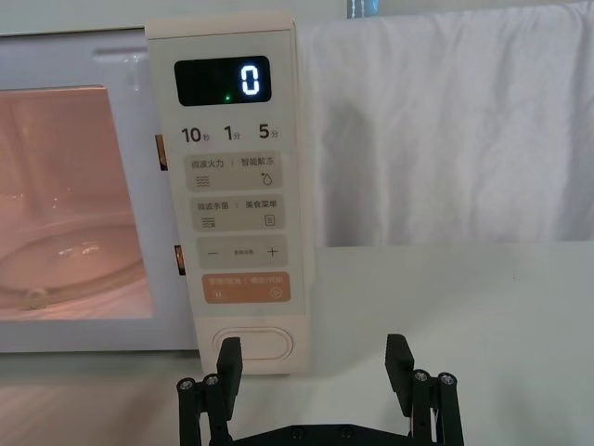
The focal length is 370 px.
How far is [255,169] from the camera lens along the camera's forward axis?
0.217 m

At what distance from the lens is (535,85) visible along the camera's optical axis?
0.503 m

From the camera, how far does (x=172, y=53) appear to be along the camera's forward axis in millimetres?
195

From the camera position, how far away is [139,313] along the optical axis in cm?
29.3

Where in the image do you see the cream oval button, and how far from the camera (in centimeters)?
[253, 345], 26.2 centimeters

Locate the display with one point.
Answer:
[222,81]

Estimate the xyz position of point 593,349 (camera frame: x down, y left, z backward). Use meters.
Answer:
(0.104, -0.247, -0.301)

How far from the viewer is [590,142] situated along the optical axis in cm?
52.3

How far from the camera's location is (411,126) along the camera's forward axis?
534mm

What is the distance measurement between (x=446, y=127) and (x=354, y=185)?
0.517 ft

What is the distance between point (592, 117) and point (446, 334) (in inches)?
16.50

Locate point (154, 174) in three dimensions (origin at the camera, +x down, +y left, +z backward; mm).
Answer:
(-31, 85, -220)

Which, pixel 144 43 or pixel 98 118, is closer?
pixel 144 43

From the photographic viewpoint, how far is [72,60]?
19.9 cm

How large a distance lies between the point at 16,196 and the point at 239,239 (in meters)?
0.434

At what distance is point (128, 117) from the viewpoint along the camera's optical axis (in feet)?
0.685

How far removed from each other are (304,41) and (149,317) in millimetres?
410

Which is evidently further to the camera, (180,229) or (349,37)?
(349,37)

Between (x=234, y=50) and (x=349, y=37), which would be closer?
(x=234, y=50)
